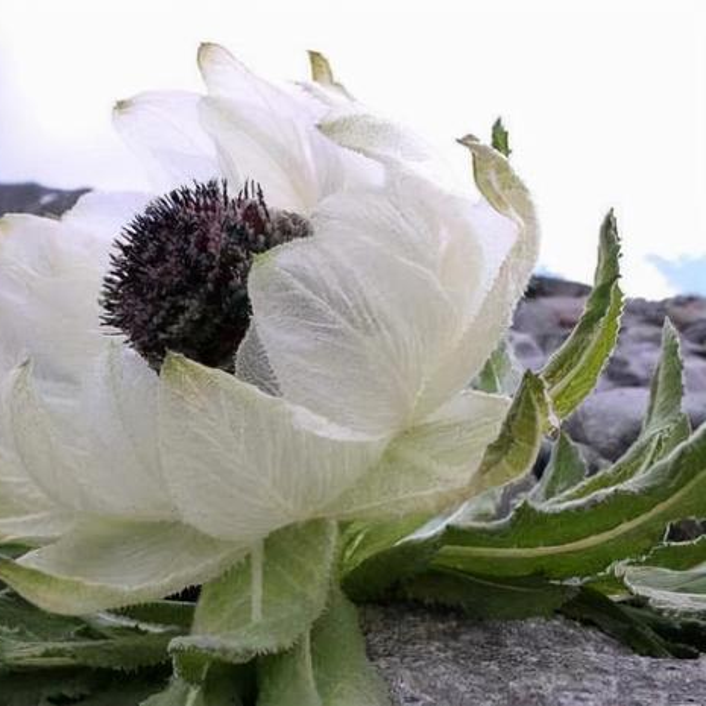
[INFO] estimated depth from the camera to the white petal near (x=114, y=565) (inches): 16.1
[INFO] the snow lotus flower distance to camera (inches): 15.2
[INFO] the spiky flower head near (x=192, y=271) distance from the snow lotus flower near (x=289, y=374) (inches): 1.9
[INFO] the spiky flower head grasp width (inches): 1.8
